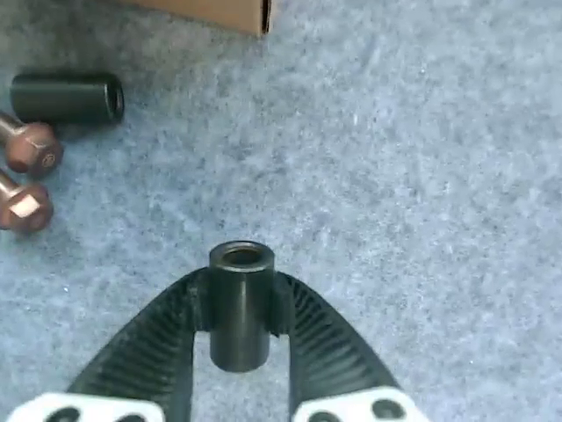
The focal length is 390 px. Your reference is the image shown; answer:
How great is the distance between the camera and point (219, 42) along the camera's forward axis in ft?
0.525

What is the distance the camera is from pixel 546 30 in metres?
0.165

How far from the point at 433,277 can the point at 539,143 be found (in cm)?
7.0

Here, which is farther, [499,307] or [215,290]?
[499,307]

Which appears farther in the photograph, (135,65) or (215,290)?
(135,65)

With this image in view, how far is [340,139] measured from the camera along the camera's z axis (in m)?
0.159

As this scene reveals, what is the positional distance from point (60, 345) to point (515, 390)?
17.8 cm

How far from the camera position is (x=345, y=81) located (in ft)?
0.527

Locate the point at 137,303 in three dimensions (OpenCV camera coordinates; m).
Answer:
(-0.058, 0.036, 0.154)

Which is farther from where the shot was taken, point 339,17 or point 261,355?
point 339,17

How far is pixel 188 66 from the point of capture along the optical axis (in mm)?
159

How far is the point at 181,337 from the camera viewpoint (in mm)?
95

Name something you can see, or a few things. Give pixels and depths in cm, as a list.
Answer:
- bolt heads [27, 145]: 14.2 cm
- loose sleeve [66, 97]: 14.3 cm

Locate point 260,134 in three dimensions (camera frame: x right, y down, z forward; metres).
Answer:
(-0.011, -0.031, 0.158)

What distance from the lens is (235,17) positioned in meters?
0.153

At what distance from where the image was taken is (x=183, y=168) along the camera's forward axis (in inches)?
6.17

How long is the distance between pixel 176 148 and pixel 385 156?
8.3cm
